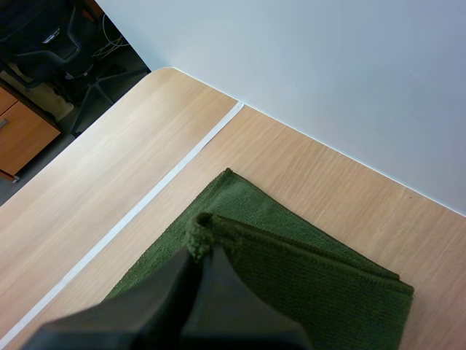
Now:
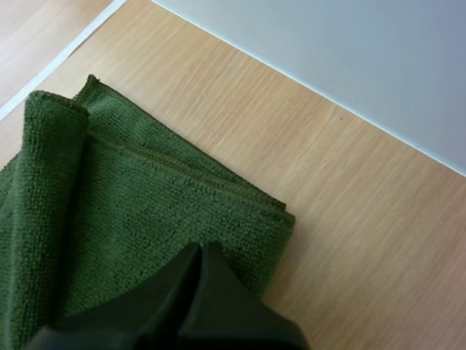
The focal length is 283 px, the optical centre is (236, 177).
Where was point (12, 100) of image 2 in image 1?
[163, 180]
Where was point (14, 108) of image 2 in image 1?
[165, 185]
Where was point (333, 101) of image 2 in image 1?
[403, 185]
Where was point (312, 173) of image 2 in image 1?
[393, 236]
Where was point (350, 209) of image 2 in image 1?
[425, 262]
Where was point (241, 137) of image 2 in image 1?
[337, 209]
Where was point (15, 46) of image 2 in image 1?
[162, 142]
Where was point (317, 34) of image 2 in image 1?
[386, 137]
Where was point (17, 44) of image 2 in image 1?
[163, 140]
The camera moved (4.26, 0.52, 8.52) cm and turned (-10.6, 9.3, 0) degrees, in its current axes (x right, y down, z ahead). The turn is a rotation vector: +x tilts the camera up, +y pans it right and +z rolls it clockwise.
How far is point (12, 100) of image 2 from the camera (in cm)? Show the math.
In image 1: (163, 180)
Lens distortion: small
With the camera's turn undone = (163, 180) rotated by (10.6, -9.3, 0) degrees = (110, 126)
Shift in x = 110 - 12 = 98 px
Pixels from centre = 110 - 236 = -126 px
Depth = (focal length * move right - pixels from centre * move ahead) / shift = (283 * 4.26 - (-126) * 8.52) / 98 = (1205.58 - (-1073.52)) / 98 = 2279.1 / 98 = 23.3 cm
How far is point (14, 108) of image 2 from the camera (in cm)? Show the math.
In image 1: (165, 185)
Lens distortion: small
With the camera's turn undone = (165, 185) rotated by (10.6, -9.3, 0) degrees = (112, 131)
Shift in x = 112 - 14 = 98 px
Pixels from centre = 112 - 236 = -124 px
Depth = (focal length * move right - pixels from centre * move ahead) / shift = (283 * 4.26 - (-124) * 8.52) / 98 = (1205.58 - (-1056.48)) / 98 = 2262.06 / 98 = 23.1 cm
